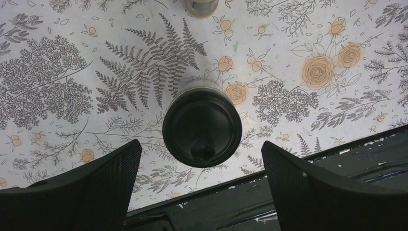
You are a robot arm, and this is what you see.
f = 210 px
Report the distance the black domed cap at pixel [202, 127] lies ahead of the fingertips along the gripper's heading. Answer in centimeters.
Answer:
1.2 cm
